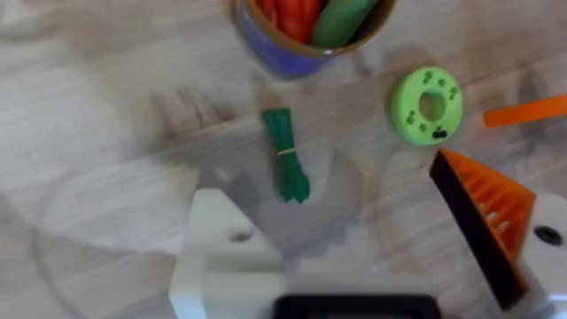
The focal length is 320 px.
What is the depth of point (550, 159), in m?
0.456
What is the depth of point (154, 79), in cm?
32.9
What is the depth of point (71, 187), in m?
0.303
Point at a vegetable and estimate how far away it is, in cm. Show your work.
Location: (285, 166)
Endpoints: (276, 109), (297, 202)
Span in pixels = √((297 − 276)² + (202 − 109)²) = 95 px
Physical span ≈ 10.5 cm
Depth = focal length × physical span ÷ span in pixels = 320 × 10.5 ÷ 95 = 35.4 cm
